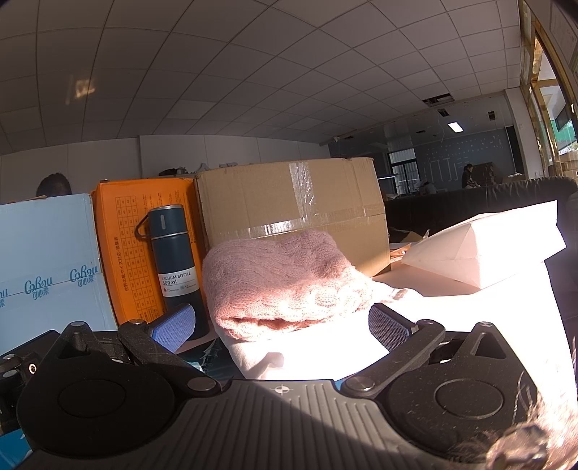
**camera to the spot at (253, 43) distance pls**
206.3 cm

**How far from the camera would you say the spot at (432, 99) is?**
367.5 cm

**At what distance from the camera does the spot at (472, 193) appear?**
126.4 cm

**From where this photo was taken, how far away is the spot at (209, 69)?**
238.2 cm

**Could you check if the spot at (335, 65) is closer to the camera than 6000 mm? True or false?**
true

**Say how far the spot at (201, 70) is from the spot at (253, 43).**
63.9 cm

